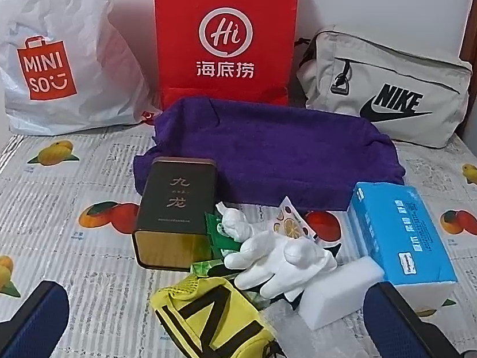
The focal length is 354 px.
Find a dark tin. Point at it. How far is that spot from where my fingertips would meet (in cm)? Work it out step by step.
Where the fingertips would meet: at (216, 275), depth ≈ 13.1 cm
Dark tin: at (175, 210), depth ≈ 35.2 cm
Forward = object depth - fingertip depth = 35.2 - 13.1 = 22.1 cm
Right of the fingertips ≈ -4.2 cm
Down from the fingertips ≈ -0.8 cm
Distance = √(forward² + right² + down²) = √(22.1² + (-4.2)² + (-0.8)²) = 22.5 cm
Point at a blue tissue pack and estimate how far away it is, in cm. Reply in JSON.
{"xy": [401, 233], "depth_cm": 34.1}
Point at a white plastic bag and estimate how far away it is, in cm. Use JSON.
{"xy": [57, 43], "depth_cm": 43.4}
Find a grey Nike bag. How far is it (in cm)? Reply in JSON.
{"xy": [390, 89], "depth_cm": 55.4}
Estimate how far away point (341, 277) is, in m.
0.304
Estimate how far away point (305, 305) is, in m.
0.312
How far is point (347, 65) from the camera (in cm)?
56.9
